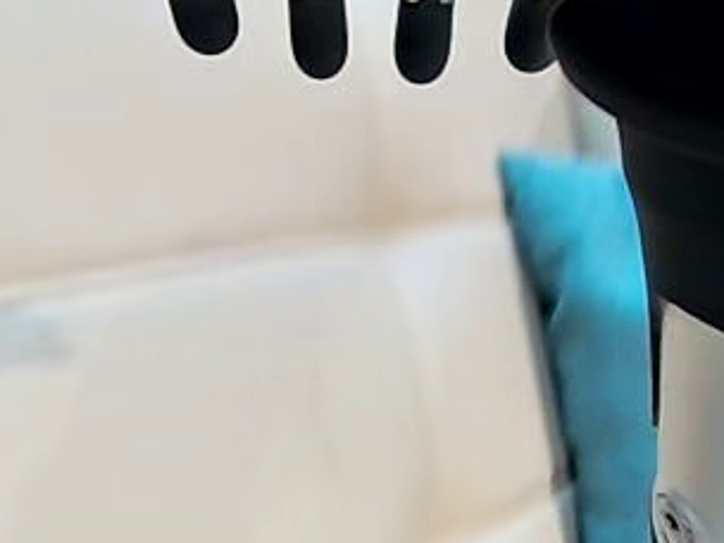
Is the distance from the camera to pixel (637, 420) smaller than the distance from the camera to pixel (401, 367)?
No.
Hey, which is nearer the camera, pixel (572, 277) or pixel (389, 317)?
Pixel (389, 317).
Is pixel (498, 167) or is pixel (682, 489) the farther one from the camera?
Pixel (498, 167).
